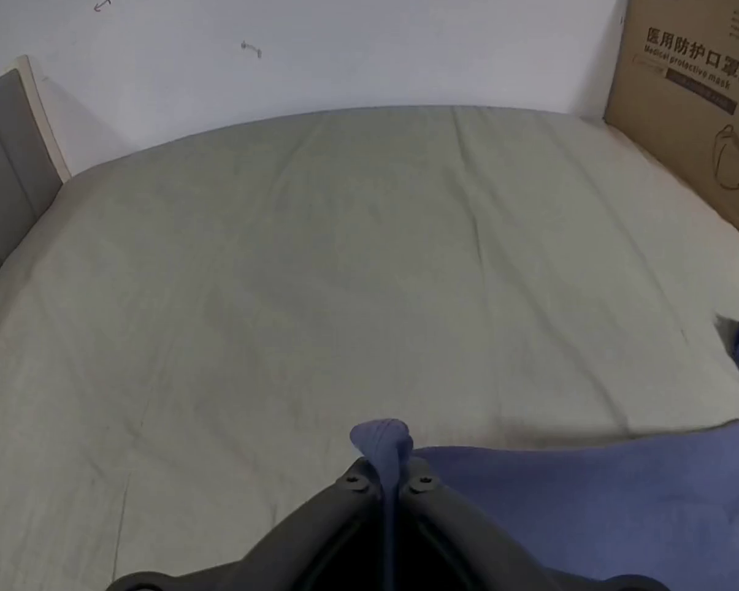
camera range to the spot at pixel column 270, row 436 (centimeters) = 22.3
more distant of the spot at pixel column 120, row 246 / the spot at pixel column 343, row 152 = spot at pixel column 343, row 152
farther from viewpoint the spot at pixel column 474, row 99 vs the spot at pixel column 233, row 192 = spot at pixel column 474, row 99
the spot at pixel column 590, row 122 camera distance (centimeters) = 71.5
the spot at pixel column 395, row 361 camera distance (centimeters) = 26.1
